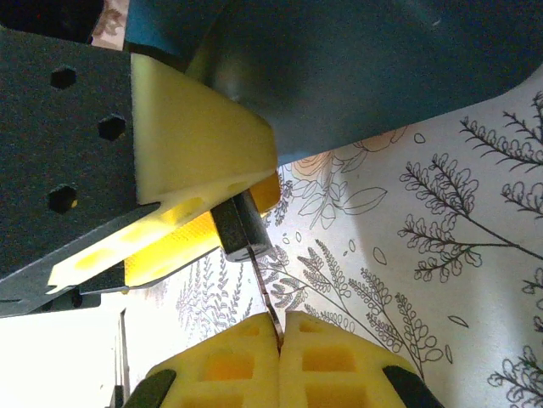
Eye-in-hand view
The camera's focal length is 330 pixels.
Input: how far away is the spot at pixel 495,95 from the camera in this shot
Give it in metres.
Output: 0.080 metres.
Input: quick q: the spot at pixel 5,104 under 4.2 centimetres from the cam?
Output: nope
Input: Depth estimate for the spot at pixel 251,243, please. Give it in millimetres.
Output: It's roughly 87 millimetres from the lens.
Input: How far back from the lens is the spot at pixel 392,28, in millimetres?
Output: About 74 millimetres.
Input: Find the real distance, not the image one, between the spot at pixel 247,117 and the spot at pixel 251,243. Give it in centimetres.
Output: Close to 3.3 centimetres.
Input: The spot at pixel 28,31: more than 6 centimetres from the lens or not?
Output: yep
